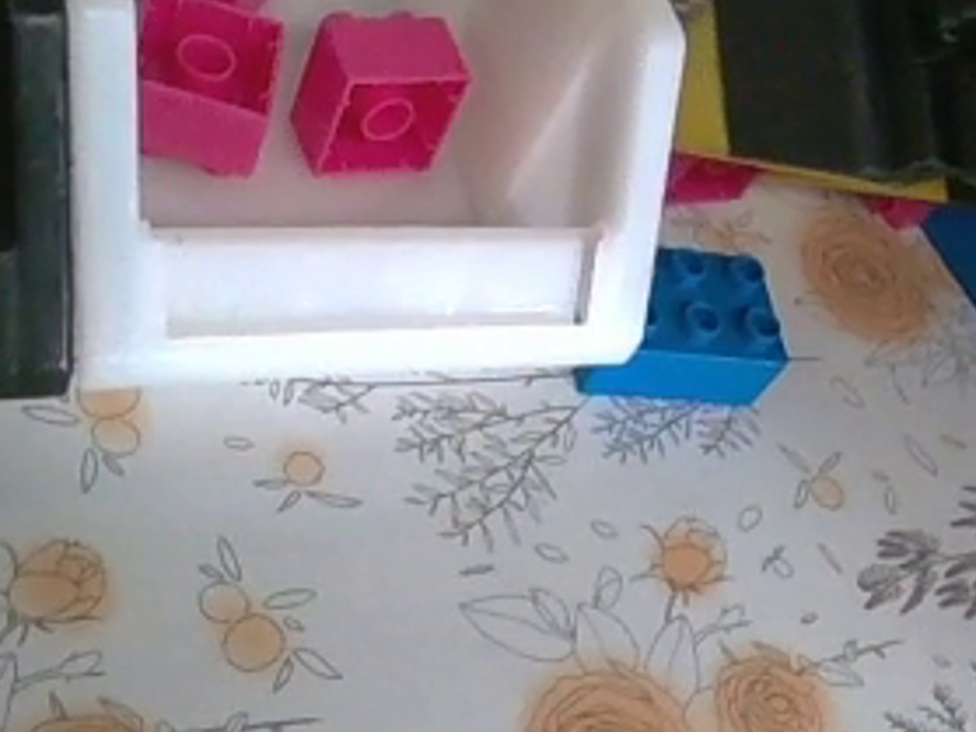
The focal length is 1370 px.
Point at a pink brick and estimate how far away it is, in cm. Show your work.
Position in the image: (390, 75)
Opposite edges: (299, 94), (463, 94)
Apparent size = 463 − 299 = 164 px
Actual size ≈ 3.8 cm
Depth = focal length × actual size ÷ apparent size = 1370 × 3.8 ÷ 164 = 31.7 cm
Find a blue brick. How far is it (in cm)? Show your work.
Position in the image: (715, 351)
Opposite edges: (680, 397), (691, 250)
Apparent size = √((691 − 680)² + (397 − 250)²) = 147 px
Actual size ≈ 3.5 cm
Depth = focal length × actual size ÷ apparent size = 1370 × 3.5 ÷ 147 = 32.6 cm
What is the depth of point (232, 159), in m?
0.306
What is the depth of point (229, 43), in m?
0.310
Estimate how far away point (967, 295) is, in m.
0.387
